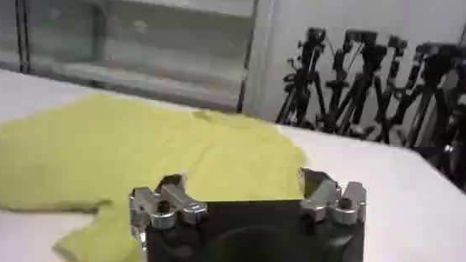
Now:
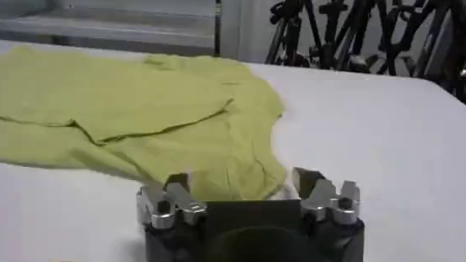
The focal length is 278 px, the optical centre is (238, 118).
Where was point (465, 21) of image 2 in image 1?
[448, 105]
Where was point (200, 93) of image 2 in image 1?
[243, 142]
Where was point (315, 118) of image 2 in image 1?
[327, 168]
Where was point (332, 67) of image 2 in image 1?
[335, 131]
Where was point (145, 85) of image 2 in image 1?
[202, 132]
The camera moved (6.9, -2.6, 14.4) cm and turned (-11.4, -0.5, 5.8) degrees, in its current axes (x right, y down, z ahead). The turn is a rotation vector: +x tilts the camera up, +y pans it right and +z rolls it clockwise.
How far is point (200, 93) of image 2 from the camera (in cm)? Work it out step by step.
Match in image 1: (243, 142)
Lens distortion: small
Without the rotation = (243, 142) rotated by (11.4, 0.5, -5.8) degrees = (245, 86)
Parallax in x = 245 − 200 = 45 px
Pixels from centre = 245 − 238 = 7 px
Depth = (focal length × move right − pixels from centre × move ahead) / parallax = (278 × 6.9 − 7 × 14.4) / 45 = (1918.2 − 100.8) / 45 = 1817.4 / 45 = 40.4 cm
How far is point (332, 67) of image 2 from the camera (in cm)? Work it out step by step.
Match in image 1: (335, 131)
Lens distortion: small
Without the rotation = (335, 131) rotated by (11.4, 0.5, -5.8) degrees = (337, 65)
Parallax in x = 337 − 332 = 5 px, too small to triangulate
Depth ≈ 107.3 cm
